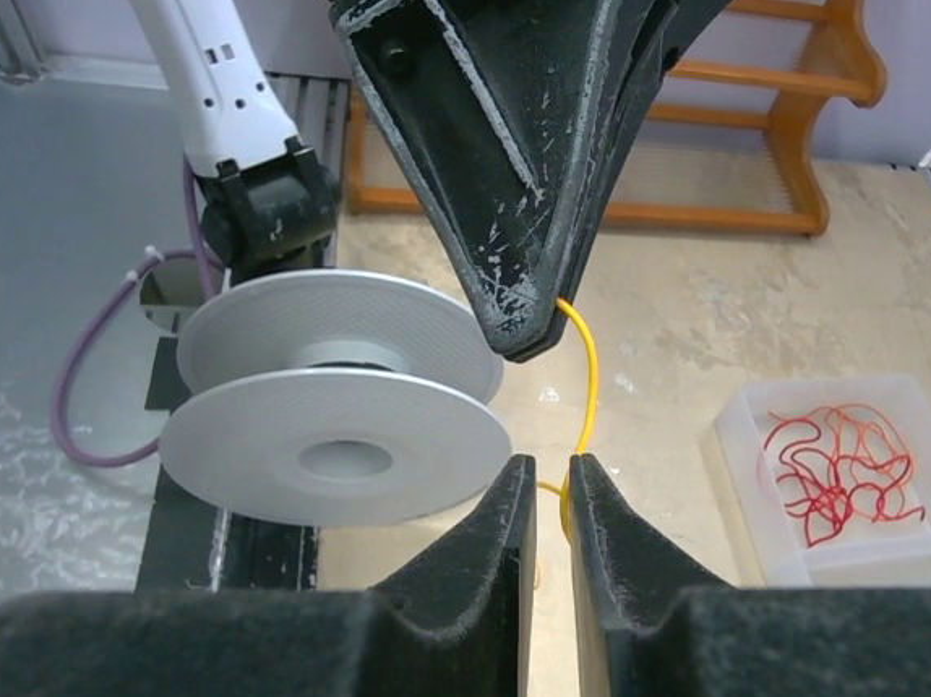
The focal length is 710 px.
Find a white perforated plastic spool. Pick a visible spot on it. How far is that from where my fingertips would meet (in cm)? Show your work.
Where the fingertips would meet: at (552, 465), depth ≈ 15.0 cm
White perforated plastic spool: at (305, 446), depth ≈ 39.4 cm
Ahead = object depth - fingertip depth = 39.4 - 15.0 = 24.4 cm
Right of the fingertips ≈ -14.1 cm
Down from the fingertips ≈ 1.4 cm
Total distance = √(ahead² + right² + down²) = √(24.4² + (-14.1)² + 1.4²) = 28.2 cm
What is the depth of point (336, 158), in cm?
69.2
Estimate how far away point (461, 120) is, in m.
0.158
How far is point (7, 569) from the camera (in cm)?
43.8
